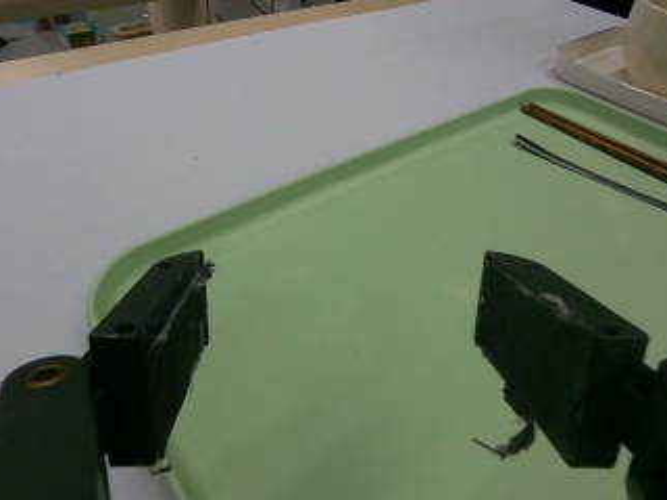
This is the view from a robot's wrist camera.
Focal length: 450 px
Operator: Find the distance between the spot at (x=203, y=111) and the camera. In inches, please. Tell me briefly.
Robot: Depth: 12.5 inches.
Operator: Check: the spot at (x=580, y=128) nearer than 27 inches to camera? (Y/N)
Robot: Y
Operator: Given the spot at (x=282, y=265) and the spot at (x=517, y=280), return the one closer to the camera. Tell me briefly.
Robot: The spot at (x=517, y=280) is closest.
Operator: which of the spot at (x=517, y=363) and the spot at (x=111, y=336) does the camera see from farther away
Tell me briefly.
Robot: The spot at (x=517, y=363) sits farther back.
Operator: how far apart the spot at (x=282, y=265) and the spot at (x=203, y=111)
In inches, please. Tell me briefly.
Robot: Around 6.4 inches.
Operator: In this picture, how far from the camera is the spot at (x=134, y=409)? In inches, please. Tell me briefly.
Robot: Depth: 2.7 inches.
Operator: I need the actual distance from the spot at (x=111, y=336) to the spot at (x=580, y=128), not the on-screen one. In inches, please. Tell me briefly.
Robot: Straight line: 14.1 inches.
